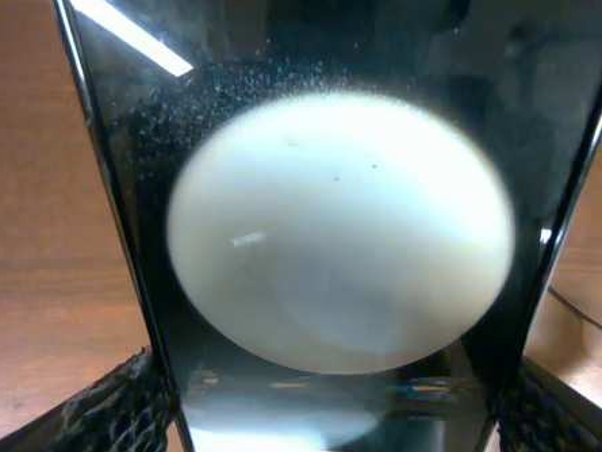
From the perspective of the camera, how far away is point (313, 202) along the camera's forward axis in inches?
2.78

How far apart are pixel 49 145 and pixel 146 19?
1.323ft

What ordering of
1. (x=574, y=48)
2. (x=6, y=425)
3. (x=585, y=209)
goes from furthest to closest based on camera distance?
1. (x=585, y=209)
2. (x=6, y=425)
3. (x=574, y=48)

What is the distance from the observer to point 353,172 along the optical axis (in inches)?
2.66

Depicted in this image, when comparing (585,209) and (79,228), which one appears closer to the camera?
(79,228)

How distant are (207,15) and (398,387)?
0.08 metres

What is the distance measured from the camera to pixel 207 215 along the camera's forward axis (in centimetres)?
7.3

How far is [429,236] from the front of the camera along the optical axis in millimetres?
72

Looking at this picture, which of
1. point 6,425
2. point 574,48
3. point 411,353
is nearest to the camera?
point 574,48

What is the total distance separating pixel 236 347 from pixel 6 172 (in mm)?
405

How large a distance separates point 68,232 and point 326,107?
40.6 centimetres

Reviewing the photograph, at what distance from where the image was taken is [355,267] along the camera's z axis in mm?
76

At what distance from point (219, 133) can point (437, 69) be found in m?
0.03

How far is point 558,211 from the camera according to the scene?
6.9 cm

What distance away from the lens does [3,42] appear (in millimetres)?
401

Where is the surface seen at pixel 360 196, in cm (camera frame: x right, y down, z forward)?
(1.0, -0.5, 6.9)

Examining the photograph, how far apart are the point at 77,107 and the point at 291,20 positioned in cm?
41.0

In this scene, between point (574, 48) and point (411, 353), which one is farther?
point (411, 353)

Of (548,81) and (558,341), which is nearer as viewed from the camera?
(548,81)

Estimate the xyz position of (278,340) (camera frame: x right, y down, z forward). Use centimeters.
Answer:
(-0.4, 2.2, 8.5)

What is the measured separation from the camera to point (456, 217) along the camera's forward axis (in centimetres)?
7.0

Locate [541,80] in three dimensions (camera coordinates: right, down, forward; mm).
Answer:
(34, -21, 59)

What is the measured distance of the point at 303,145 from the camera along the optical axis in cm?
6.6
